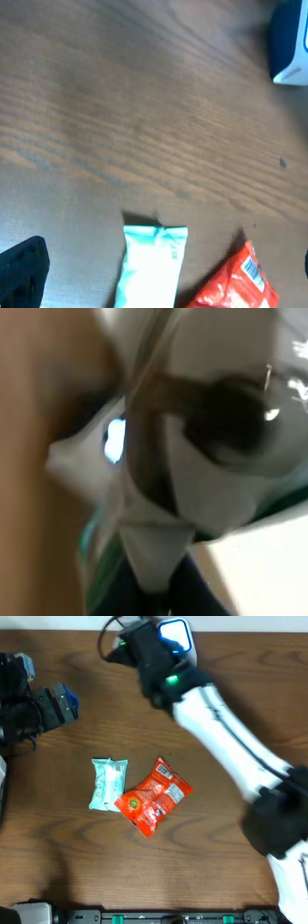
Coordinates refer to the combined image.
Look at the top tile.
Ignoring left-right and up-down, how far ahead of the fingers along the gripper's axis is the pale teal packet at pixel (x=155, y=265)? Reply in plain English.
Something like 14.5 centimeters.
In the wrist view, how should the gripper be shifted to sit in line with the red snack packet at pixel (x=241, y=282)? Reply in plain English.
8.3 centimeters right and 22.2 centimeters down to line up with the red snack packet at pixel (x=241, y=282).
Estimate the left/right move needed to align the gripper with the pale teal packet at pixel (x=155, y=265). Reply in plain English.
2.1 centimeters left or so.
